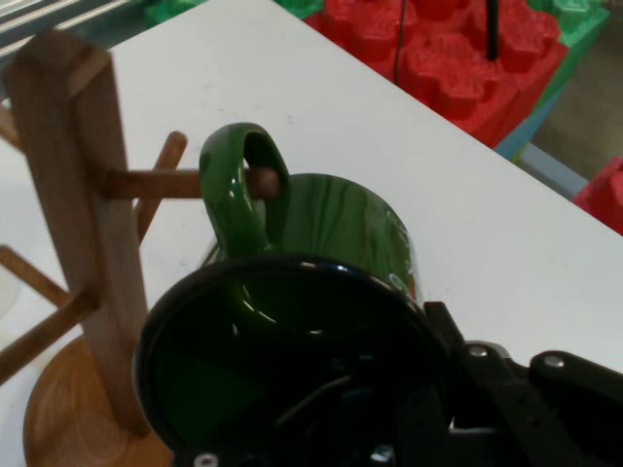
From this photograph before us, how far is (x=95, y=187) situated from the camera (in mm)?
196

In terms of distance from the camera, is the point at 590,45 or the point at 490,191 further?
the point at 590,45

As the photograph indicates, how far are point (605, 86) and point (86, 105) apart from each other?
1763 millimetres

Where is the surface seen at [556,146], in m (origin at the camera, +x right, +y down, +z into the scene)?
(0.614, -0.220, 1.491)

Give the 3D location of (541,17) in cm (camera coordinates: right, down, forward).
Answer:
(34.5, -32.5, 89.2)

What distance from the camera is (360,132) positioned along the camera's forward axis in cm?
61.9

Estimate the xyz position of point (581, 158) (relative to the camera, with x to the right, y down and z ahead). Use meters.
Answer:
(0.671, -0.189, 1.478)

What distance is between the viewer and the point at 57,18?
715mm

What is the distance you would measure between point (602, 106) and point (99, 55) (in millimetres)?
1680

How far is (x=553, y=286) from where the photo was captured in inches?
21.14

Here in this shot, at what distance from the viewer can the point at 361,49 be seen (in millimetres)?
812

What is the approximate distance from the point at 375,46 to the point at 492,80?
6.41 inches

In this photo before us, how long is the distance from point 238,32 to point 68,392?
1.474 ft

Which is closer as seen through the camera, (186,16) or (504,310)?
(504,310)

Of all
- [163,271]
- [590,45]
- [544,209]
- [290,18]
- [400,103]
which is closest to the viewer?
[163,271]

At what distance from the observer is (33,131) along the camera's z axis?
177 mm

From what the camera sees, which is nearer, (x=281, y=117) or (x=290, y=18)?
(x=281, y=117)

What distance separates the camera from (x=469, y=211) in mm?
576

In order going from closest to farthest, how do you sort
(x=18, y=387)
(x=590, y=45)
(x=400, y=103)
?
1. (x=18, y=387)
2. (x=400, y=103)
3. (x=590, y=45)

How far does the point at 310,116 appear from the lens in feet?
2.043

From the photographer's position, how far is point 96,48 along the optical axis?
6.88 inches

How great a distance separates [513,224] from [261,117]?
27.5cm

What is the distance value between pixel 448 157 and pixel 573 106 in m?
1.152
